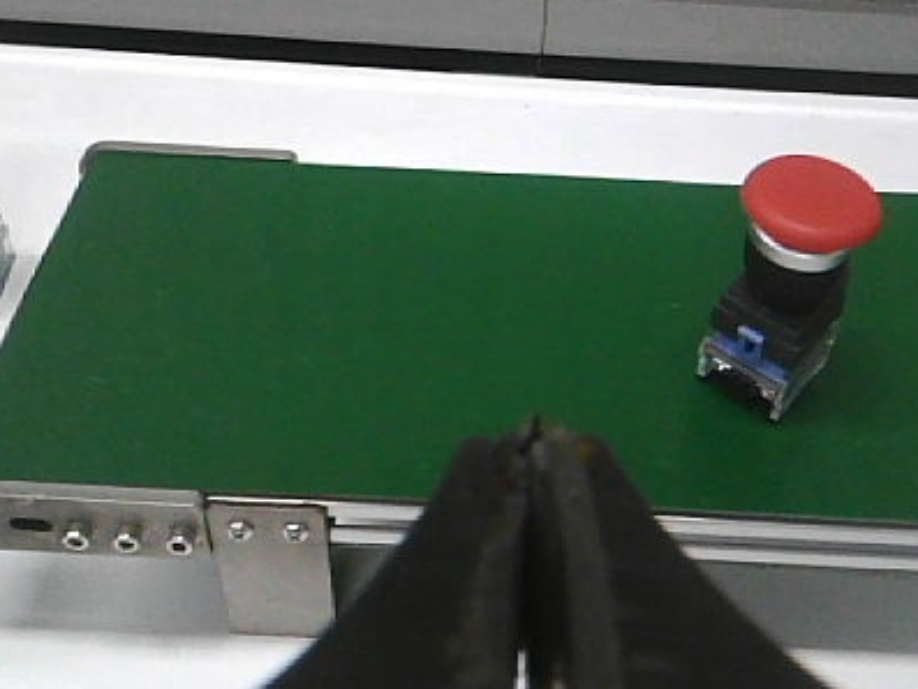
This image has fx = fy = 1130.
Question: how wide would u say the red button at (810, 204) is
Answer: 1.5 inches.

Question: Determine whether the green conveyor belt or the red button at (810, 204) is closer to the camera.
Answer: The red button.

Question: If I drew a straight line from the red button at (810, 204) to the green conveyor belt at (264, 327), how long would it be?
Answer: 6.9 inches.

